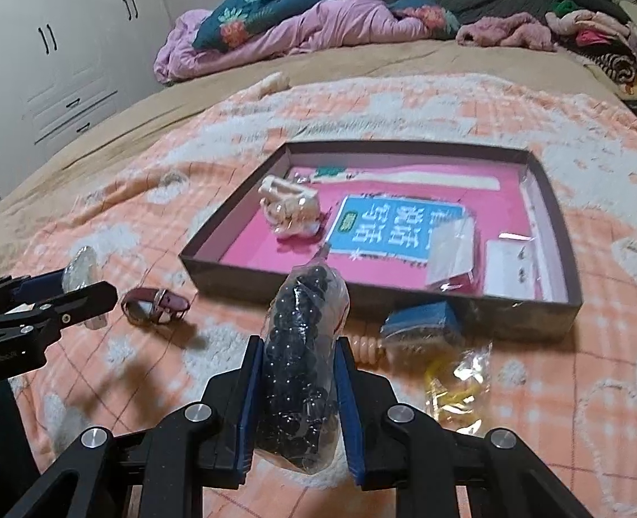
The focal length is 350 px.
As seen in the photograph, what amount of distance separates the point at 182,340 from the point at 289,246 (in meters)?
0.126

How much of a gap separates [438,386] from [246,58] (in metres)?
1.604

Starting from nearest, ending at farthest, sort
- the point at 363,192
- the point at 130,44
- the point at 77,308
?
1. the point at 77,308
2. the point at 363,192
3. the point at 130,44

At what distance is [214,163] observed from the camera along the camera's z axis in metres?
0.448

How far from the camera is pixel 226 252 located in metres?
0.323

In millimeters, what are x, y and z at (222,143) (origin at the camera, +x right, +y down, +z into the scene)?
(-167, -203, 564)

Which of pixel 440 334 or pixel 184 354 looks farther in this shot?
pixel 184 354

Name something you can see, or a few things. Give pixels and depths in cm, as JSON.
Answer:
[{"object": "bed", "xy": [414, 63], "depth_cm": 87.6}]

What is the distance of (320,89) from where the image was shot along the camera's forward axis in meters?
0.734

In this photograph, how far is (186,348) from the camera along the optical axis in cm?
25.1

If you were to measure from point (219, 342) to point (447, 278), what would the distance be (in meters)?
0.176

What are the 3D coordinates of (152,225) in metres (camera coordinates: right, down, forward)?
(-0.213, -0.044, 0.404)

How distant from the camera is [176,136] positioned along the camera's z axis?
2.197 feet

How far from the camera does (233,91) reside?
964mm

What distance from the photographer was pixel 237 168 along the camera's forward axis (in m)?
0.442

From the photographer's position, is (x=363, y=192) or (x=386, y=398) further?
(x=363, y=192)

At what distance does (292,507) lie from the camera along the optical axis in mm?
156

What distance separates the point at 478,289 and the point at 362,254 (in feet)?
0.327
